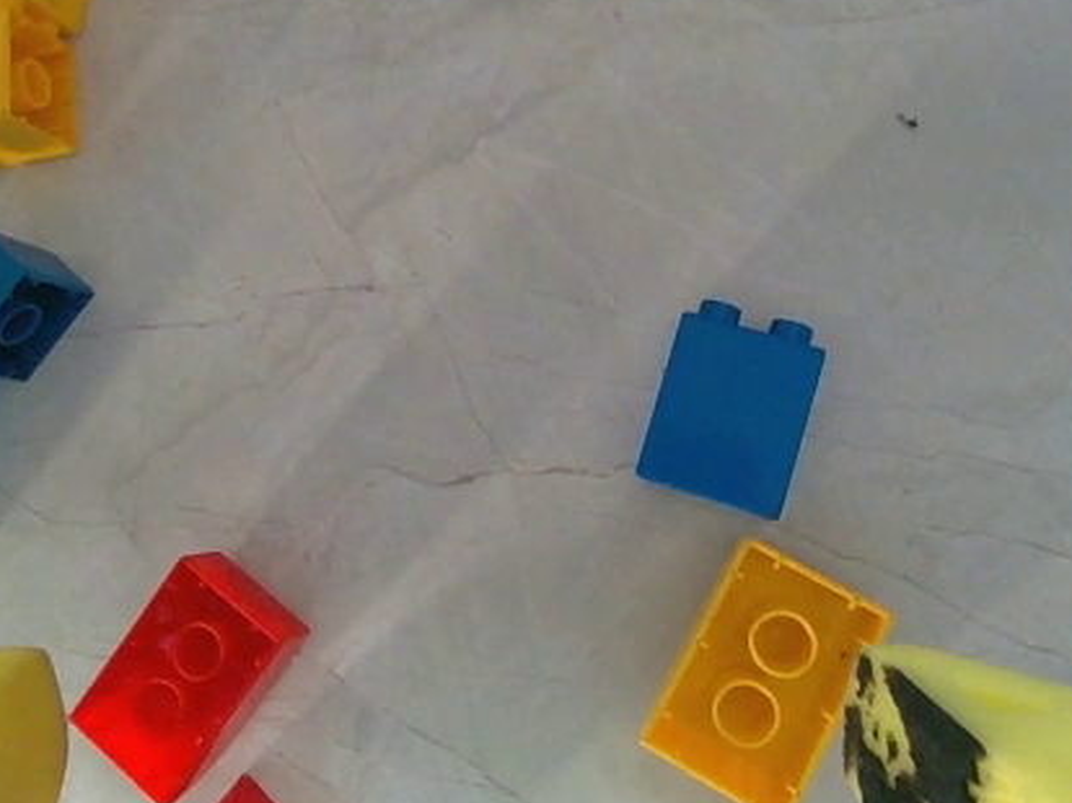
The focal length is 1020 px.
Suppose another picture is butted against this photo's right edge. Is the two-stud orange brick near (765,682) nearer that shared border than the opposite edge? -> Yes.
If you cropped rows off the bottom of the photo one at a time, which of the two-stud orange brick near (765,682) or the lone blue brick near (734,410) would disappear first? -> The two-stud orange brick.
